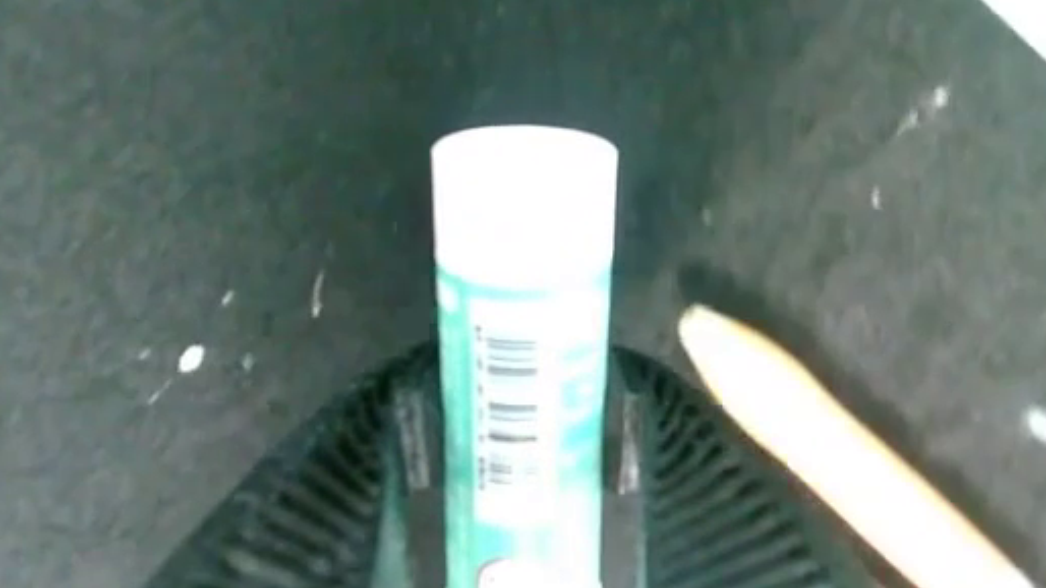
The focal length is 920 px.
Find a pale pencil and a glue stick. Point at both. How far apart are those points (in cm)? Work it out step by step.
Pale pencil: pixel (867, 487), depth ~ 13.8 cm
Glue stick: pixel (521, 306), depth ~ 11.4 cm
Gap in the image plane ~ 5.8 cm
Depth gap = 13.8 - 11.4 = 2.4 cm
Distance = sqrt(gap in the image plane**2 + depth gap**2) = sqrt(5.8**2 + 2.4**2) = 6.3 cm
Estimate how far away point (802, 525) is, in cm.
9.7
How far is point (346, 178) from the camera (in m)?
0.129
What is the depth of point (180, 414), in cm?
14.2
